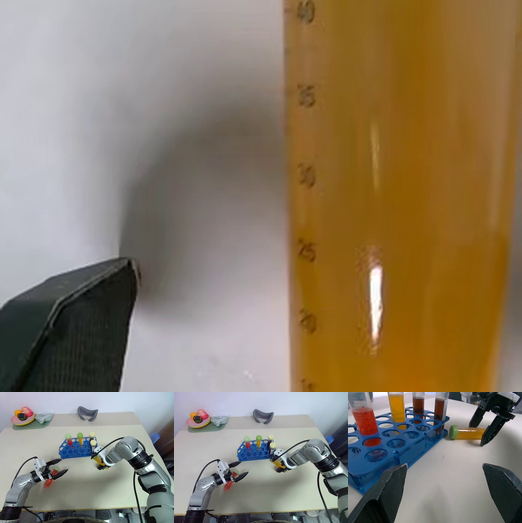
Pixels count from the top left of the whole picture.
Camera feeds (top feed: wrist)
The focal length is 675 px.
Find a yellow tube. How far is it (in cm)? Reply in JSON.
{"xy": [400, 201], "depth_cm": 7.9}
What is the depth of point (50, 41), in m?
0.100
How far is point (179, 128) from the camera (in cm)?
10.3
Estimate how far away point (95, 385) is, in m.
0.082
